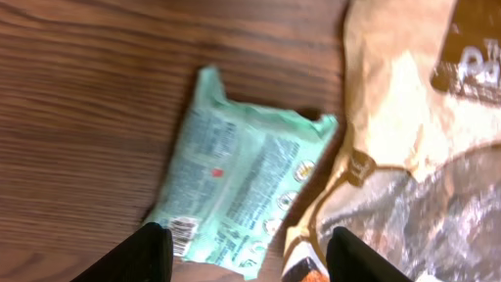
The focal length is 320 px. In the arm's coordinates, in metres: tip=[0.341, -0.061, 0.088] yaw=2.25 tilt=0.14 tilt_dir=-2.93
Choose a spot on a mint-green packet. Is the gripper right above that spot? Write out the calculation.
Mint-green packet: at (250, 147)
Where the gripper would land: (237, 150)
Offset right in the image ≈ 0.007 m
Offset up in the image ≈ 0.002 m
Image right, in the arm's axes = (cos(yaw), sin(yaw)) = (cos(2.25), sin(2.25)) = (-0.628, 0.778)
Image up, in the arm's axes = (-sin(yaw), cos(yaw)) = (-0.778, -0.628)
Move = offset right * image right + offset up * image up = 0.007 * (-0.628, 0.778) + 0.002 * (-0.778, -0.628) = (-0.006, 0.004) m
New position = tip + move = (0.341, -0.061) + (-0.006, 0.004) = (0.335, -0.057) m
Distance to move = sqrt((-0.006)^2 + 0.004^2) = 0.007 m
Lined up (within 0.02 m)? 0.007 < 0.02, so yes
